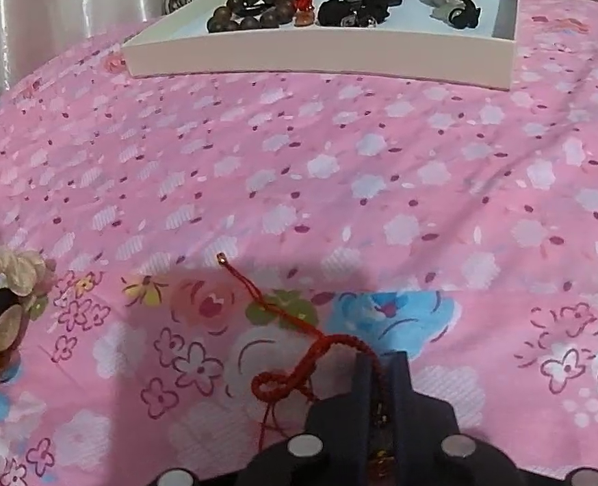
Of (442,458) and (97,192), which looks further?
(97,192)

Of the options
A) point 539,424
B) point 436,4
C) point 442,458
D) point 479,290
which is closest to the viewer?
point 442,458

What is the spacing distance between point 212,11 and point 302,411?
448 millimetres

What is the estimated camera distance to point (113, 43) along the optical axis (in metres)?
0.446

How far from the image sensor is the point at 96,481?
0.114m

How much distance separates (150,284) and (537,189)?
171 mm

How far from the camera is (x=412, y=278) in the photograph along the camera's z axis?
14.5cm

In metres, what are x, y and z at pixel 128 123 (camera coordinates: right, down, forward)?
(-0.130, -0.087, 0.288)

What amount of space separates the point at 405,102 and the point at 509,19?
0.144 metres

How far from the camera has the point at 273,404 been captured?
12.3 cm

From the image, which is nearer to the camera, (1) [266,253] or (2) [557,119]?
(1) [266,253]

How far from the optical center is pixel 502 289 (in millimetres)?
133

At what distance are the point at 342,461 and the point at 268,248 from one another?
0.109 meters

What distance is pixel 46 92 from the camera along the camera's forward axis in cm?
37.8

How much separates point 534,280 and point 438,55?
0.160 metres

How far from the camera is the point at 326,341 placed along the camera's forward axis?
0.133 meters

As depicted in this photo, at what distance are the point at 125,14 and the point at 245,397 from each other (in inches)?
27.27

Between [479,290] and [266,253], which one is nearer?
[479,290]

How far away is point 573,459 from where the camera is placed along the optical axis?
0.289ft

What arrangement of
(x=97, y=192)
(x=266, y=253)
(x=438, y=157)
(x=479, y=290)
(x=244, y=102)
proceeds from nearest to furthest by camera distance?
(x=479, y=290), (x=266, y=253), (x=438, y=157), (x=97, y=192), (x=244, y=102)

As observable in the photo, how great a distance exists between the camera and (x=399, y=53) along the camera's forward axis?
0.239 meters

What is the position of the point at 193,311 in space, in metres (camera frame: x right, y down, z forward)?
(-0.041, 0.025, 0.156)

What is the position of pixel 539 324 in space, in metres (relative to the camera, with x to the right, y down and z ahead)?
(0.078, 0.027, 0.120)
